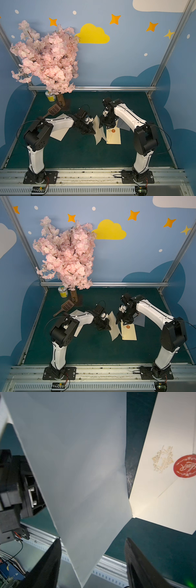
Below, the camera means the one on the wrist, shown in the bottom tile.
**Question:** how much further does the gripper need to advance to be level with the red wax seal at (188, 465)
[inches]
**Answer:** around 2.9 in

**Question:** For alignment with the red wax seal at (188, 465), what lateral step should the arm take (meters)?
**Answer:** 0.124 m to the right

